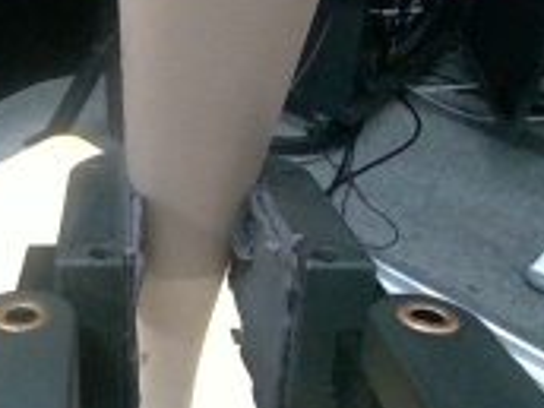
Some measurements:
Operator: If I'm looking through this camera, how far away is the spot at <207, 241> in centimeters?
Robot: 10
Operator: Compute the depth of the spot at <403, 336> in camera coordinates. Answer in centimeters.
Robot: 7
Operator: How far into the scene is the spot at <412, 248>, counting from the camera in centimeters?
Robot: 152
